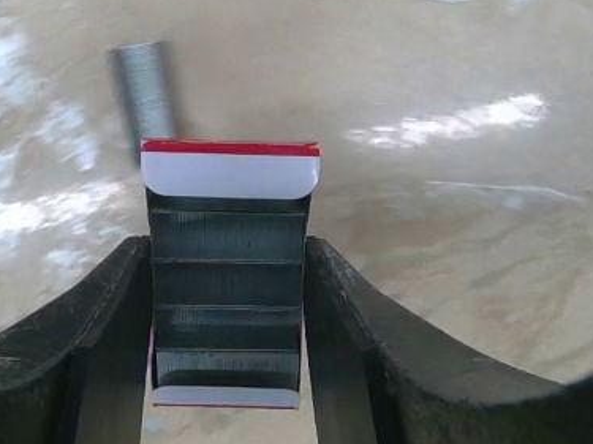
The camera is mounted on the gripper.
Prompt: How far from the camera would you say pixel (x=481, y=349) is?
a: 0.027 m b: 0.053 m c: 0.107 m d: 0.214 m
Response: d: 0.214 m

Prompt: What's the depth of pixel (x=98, y=75) in this frame?
a: 0.172 m b: 0.117 m
Response: a: 0.172 m

Prompt: the depth at pixel (x=320, y=212)?
a: 0.192 m b: 0.091 m
Response: a: 0.192 m

